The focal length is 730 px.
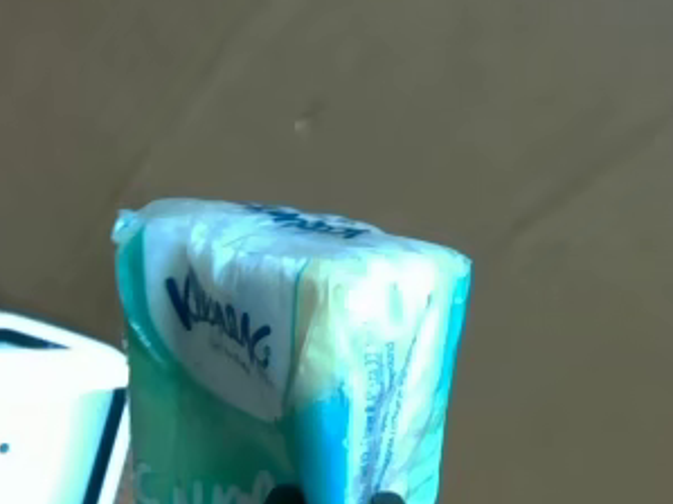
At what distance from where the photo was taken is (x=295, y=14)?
0.285m

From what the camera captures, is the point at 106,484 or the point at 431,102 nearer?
the point at 431,102

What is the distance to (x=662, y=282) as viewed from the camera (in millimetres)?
294

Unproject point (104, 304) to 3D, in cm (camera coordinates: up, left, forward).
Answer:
(-2.9, 12.7, 40.6)

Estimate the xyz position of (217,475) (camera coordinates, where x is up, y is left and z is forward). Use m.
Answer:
(-0.033, 0.017, 0.106)

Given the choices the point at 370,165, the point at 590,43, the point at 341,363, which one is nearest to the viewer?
the point at 341,363

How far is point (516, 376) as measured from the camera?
34.4 cm

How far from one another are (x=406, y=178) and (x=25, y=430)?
0.190 metres

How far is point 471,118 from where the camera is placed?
284 millimetres

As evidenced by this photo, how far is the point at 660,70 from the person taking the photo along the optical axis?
25.3 cm

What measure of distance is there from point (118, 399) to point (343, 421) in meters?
0.267

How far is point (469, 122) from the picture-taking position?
0.286m

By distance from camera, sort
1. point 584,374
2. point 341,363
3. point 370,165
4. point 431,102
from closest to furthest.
point 341,363 < point 431,102 < point 370,165 < point 584,374

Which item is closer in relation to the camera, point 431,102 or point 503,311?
point 431,102

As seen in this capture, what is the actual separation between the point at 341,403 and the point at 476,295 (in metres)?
0.248

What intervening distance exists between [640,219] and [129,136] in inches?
8.92

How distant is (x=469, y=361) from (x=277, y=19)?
178 mm

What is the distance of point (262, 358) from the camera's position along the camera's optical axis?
0.094 meters

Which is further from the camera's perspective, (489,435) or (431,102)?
(489,435)

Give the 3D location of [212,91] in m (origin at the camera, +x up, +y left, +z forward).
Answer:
(0.069, 0.053, 0.315)

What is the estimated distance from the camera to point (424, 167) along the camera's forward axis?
11.88 inches

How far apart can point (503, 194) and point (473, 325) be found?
69mm

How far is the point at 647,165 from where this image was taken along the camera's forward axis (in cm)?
27.1
